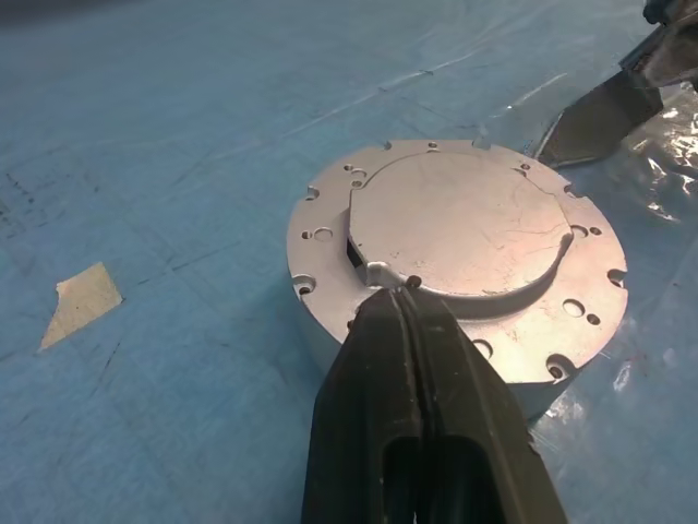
1. Range to point 228,276? Answer in metres. Round it.
Maybe 0.16 metres.
2. How far does point 169,342 lie from the point of view of this shot? Answer in metres. Round it.
Approximately 0.14 metres.
3. Which is at a greater distance from the camera, point 365,115 or point 434,231?
Point 365,115 is more distant.
4. From where this photo was taken, how far away is point 107,98? Answer in metres. Round it.
It's about 0.26 metres away.
5. At what distance from the camera does point 543,307 appear? Answer in metres. Round it.
Maybe 0.11 metres.
6. Can you tell if point 419,179 is more than 0.2 metres away from the camera?
No.
